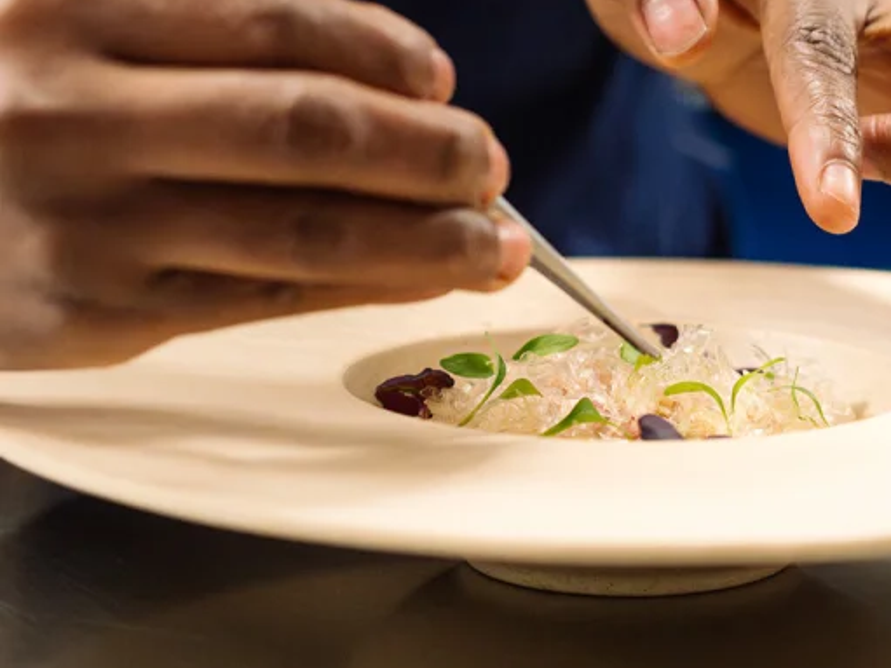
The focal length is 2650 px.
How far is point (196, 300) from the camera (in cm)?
52.9
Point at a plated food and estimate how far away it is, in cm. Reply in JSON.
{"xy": [616, 389], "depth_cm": 60.8}
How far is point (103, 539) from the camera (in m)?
0.58
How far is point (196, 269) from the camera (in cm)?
52.9
